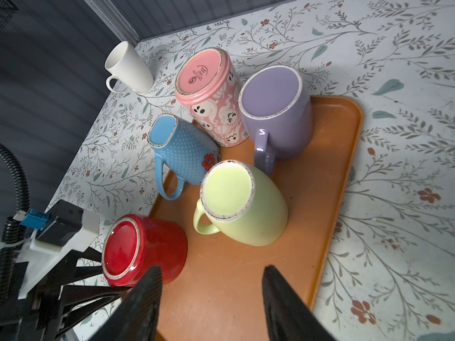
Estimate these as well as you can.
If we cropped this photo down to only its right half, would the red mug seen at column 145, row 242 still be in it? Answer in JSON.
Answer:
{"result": "no"}
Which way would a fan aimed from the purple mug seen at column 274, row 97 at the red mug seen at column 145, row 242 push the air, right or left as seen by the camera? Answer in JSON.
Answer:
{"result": "left"}
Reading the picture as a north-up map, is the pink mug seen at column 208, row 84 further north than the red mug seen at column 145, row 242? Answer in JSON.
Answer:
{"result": "yes"}
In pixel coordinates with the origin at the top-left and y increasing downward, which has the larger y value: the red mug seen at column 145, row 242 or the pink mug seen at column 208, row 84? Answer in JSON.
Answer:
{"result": "the red mug"}
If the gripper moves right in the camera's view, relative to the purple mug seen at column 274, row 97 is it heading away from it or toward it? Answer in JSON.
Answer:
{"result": "toward it"}
